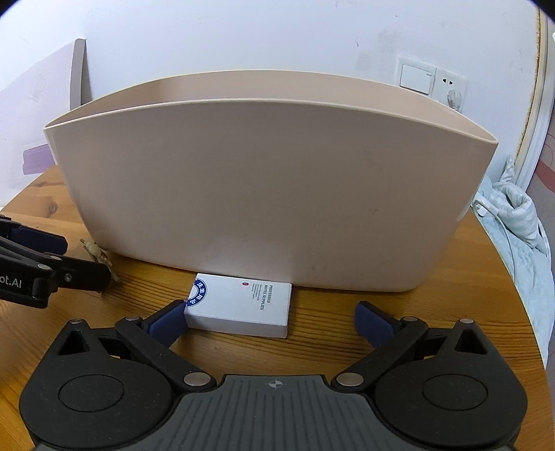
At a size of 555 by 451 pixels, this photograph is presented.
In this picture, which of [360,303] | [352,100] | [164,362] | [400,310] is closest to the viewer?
[164,362]

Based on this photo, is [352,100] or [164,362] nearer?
[164,362]

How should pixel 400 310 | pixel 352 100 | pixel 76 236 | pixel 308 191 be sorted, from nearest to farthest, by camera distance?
pixel 308 191 < pixel 400 310 < pixel 76 236 < pixel 352 100

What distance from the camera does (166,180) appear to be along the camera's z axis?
0.370 ft

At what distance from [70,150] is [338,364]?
0.643 ft

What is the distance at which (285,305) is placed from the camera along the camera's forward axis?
0.144 m

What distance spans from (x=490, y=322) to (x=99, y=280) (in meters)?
0.283

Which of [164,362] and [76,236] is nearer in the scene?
[164,362]

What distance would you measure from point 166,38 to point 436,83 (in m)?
0.611

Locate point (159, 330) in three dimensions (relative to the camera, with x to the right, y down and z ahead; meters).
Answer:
(-0.049, 0.036, 0.097)

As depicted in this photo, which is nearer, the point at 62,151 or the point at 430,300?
the point at 62,151

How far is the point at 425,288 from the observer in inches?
6.71

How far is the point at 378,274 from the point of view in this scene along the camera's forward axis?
0.144m

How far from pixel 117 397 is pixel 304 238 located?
106 mm

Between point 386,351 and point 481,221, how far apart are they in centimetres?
42.0

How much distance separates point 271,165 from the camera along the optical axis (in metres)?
0.101

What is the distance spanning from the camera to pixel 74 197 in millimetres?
138

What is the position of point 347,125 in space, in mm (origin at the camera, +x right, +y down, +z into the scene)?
(26, -43, 84)

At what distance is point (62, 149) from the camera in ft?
0.350

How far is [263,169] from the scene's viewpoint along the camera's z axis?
4.03 inches

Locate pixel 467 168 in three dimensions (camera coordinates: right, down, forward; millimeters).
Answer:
(85, -34, 89)

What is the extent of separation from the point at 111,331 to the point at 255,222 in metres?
0.082

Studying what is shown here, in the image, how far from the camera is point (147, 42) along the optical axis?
1.369 feet
